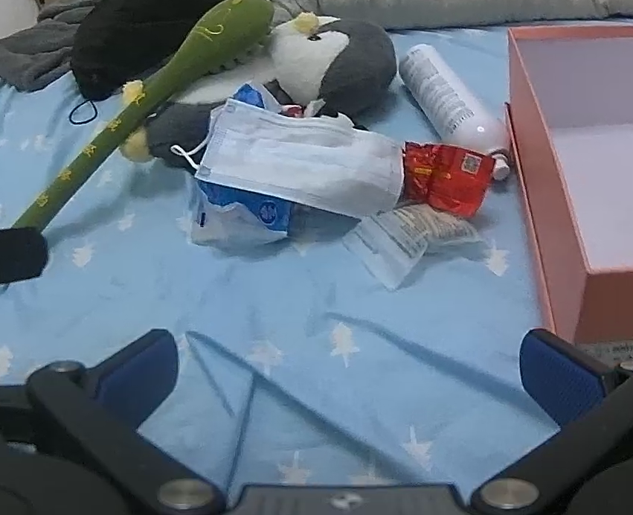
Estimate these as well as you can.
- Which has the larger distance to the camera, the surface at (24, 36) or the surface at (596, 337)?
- the surface at (24, 36)
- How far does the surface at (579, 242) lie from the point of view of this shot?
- approx. 26.0 cm
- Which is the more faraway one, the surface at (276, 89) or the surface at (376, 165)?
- the surface at (276, 89)
